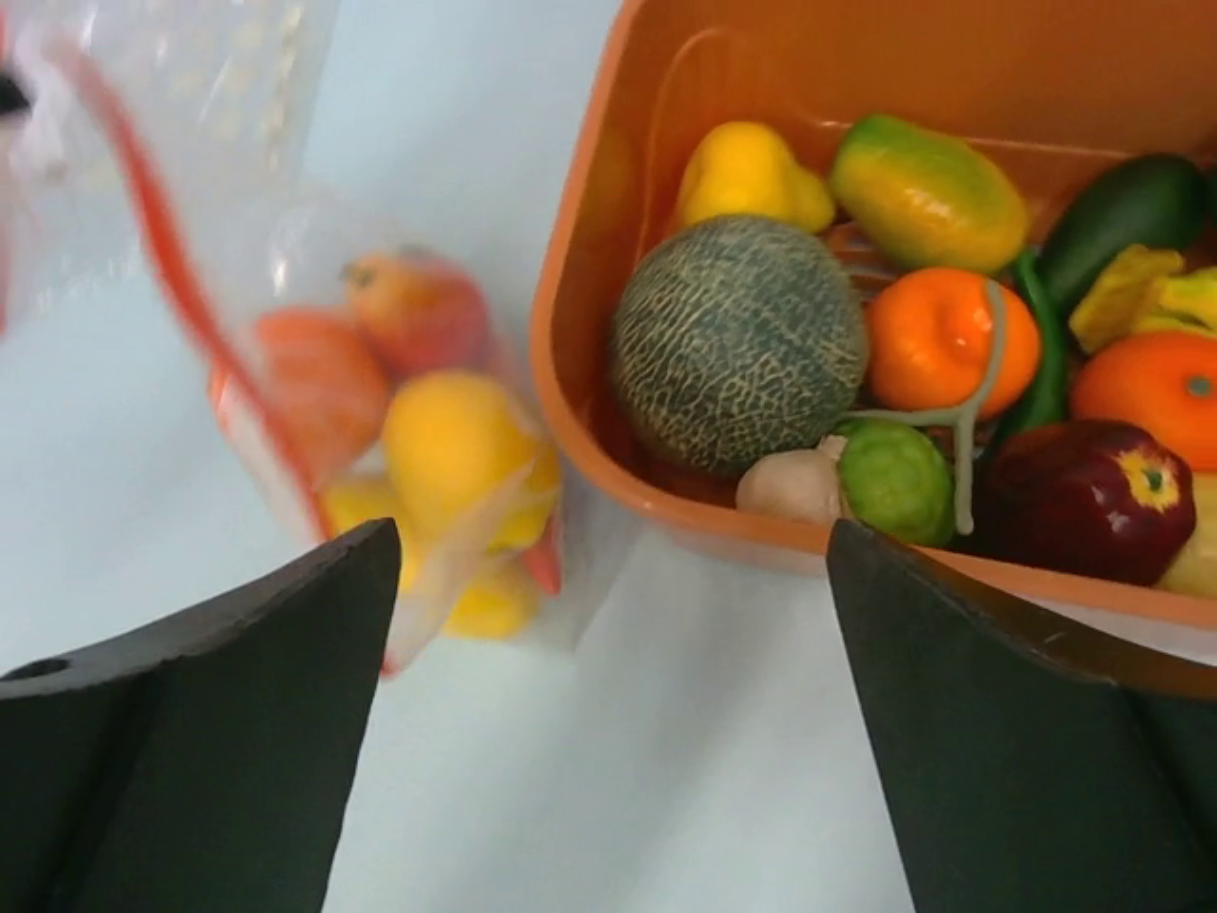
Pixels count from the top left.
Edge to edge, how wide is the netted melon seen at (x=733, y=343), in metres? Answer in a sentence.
The netted melon seen at (x=733, y=343) has a width of 0.115 m.
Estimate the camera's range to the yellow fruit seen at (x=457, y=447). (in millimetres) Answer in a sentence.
The yellow fruit seen at (x=457, y=447) appears at a camera distance of 299 mm.
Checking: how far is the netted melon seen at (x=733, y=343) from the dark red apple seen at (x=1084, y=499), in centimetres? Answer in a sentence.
Measured point to point, the netted melon seen at (x=733, y=343) and the dark red apple seen at (x=1084, y=499) are 14.6 cm apart.
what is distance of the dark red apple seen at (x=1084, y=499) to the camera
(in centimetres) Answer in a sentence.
The distance from the camera to the dark red apple seen at (x=1084, y=499) is 27.7 cm.
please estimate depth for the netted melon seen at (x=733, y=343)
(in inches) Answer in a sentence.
The netted melon seen at (x=733, y=343) has a depth from the camera of 12.0 in.
